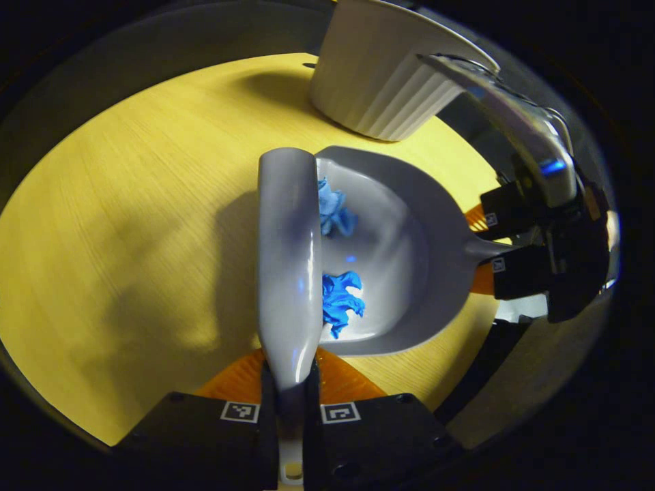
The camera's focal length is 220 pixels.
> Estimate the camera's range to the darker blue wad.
roughly 7.0 in
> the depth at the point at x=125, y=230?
roughly 5.7 in
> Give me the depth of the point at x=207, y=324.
roughly 6.0 in
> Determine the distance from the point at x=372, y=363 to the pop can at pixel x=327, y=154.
not in frame
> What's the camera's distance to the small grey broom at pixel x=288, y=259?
roughly 4.1 in
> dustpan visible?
yes
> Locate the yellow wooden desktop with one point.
x=129, y=239
